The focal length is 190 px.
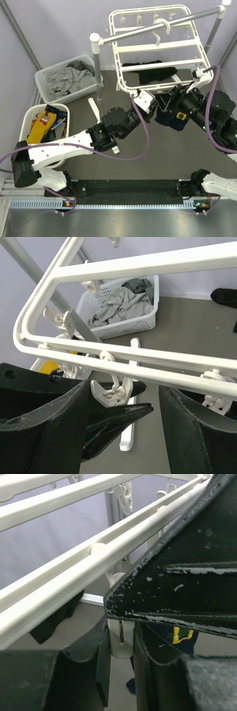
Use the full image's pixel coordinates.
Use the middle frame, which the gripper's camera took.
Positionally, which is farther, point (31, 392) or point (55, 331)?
point (55, 331)

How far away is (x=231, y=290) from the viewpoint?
62.4cm

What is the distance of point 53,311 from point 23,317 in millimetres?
30

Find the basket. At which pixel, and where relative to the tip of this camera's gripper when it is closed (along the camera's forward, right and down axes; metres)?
(139,322), offset (0.513, 0.069, -0.135)

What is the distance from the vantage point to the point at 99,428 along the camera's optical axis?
7.04 inches

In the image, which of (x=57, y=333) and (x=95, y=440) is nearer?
(x=95, y=440)

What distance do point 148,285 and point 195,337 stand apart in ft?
0.963

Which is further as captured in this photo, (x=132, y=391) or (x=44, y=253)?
(x=44, y=253)

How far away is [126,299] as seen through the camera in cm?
74.5

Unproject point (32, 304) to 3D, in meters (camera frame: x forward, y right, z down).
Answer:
(0.208, -0.091, -0.053)

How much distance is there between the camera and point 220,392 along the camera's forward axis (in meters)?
0.096

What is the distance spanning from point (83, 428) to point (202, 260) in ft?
0.468

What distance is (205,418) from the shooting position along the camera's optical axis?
0.244 feet

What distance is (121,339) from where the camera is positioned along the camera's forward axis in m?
0.750

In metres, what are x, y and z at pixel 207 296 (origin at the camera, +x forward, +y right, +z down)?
(0.688, 0.326, -0.216)

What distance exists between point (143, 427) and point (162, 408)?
0.433 metres

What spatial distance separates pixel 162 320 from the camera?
2.371ft

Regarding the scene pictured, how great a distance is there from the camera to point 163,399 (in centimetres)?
12.7
